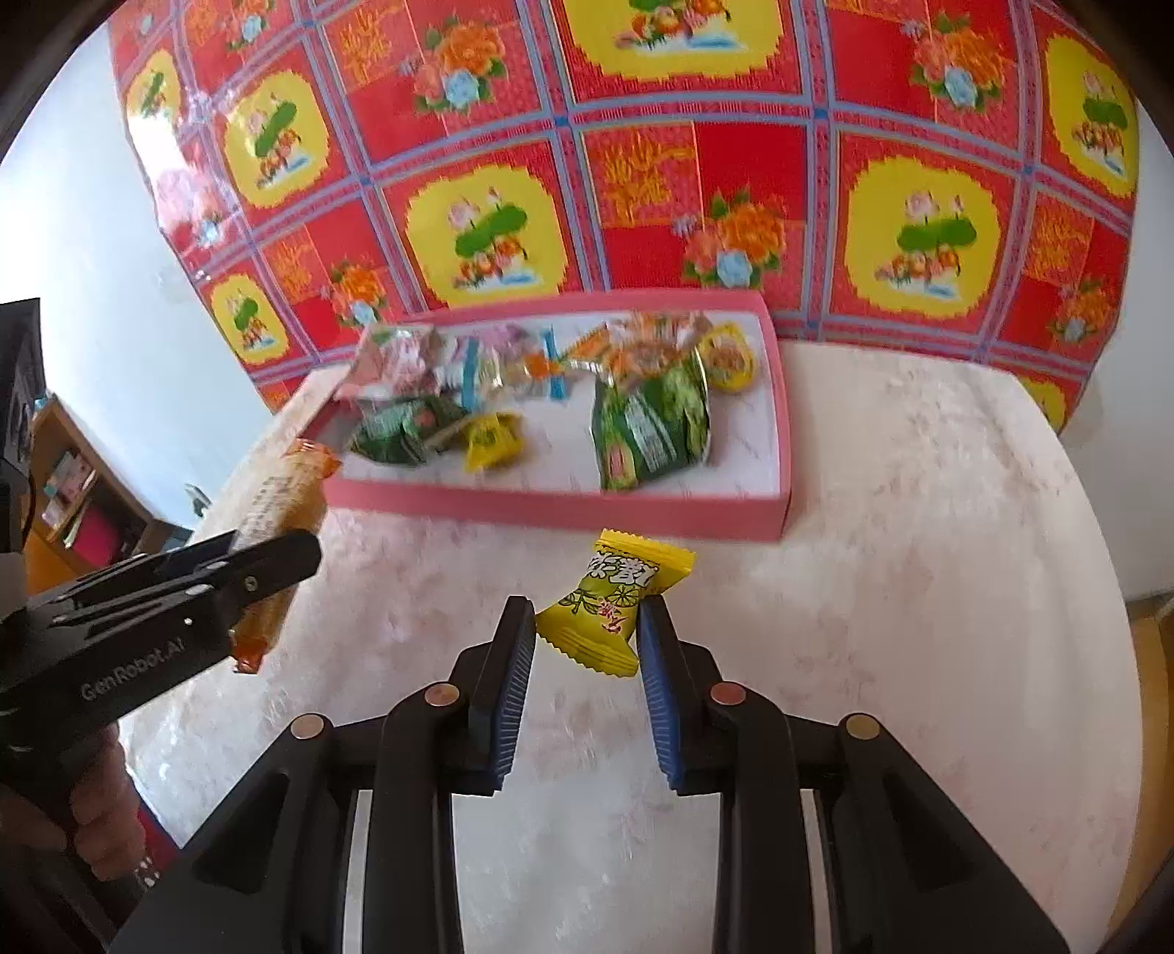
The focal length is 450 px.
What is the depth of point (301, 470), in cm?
16.0
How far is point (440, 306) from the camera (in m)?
0.32
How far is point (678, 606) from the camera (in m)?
0.17
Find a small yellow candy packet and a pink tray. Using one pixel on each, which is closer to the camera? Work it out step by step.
Small yellow candy packet: at (608, 609), depth ≈ 11.3 cm
Pink tray: at (557, 509), depth ≈ 19.0 cm
Depths: 11.3 < 19.0
Closer: small yellow candy packet
